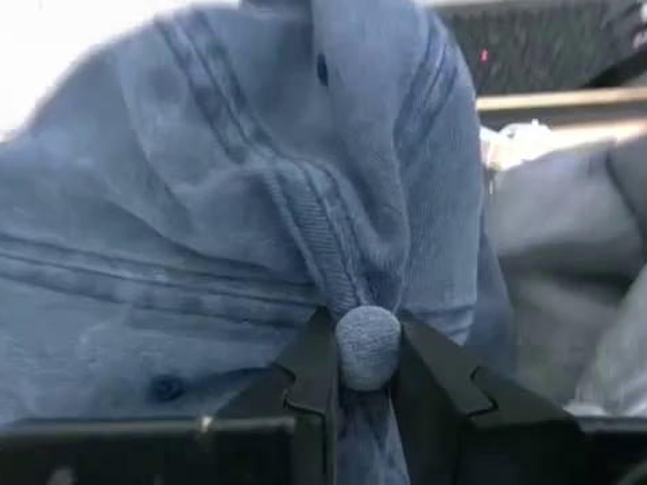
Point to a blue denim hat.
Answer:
(194,202)

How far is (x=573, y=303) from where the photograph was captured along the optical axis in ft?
0.48

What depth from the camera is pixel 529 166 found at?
0.17 meters

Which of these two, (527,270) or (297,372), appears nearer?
(297,372)

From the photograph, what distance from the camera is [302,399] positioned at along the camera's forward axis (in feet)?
0.20

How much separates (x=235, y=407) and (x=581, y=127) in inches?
18.08

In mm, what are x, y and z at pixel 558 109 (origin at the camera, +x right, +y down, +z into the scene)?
(220, -124, 409)

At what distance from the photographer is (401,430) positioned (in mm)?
89

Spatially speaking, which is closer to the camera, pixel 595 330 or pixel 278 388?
pixel 278 388

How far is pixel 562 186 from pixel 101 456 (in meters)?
0.16

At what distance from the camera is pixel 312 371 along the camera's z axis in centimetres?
7.1

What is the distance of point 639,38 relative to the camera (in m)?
0.76

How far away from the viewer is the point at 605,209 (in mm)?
148

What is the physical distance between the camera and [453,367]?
7.3cm

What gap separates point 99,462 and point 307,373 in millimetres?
39

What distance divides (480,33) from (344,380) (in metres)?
0.76

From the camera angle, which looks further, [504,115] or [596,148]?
[504,115]

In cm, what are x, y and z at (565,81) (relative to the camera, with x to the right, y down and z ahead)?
(39.8, -26.5, 72.0)
